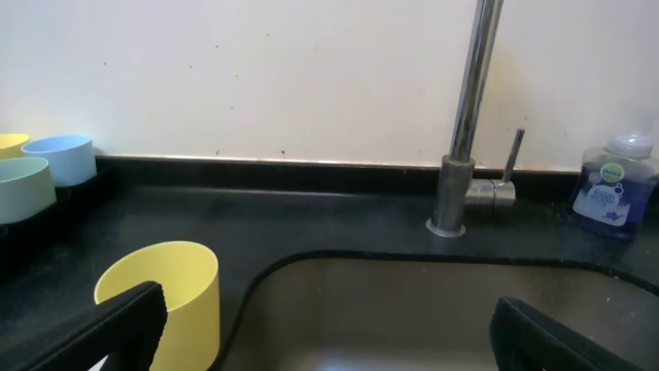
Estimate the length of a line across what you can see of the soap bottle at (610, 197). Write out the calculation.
Actual size ≈ 12.3 cm
Edges: (599, 232), (632, 134)
Size in the image = √((632 − 599)² + (232 − 134)²) = 103 px
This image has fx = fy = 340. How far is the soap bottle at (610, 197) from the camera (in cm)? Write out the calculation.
Depth = focal length × actual size ÷ size in the image = 340 × 12.3 ÷ 103 = 40.6 cm
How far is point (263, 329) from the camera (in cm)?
35.9
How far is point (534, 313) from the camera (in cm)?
8.2
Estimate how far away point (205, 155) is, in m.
0.512
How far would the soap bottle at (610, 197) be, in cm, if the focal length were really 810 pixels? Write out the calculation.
Depth = focal length × actual size ÷ size in the image = 810 × 12.3 ÷ 103 = 96.7 cm
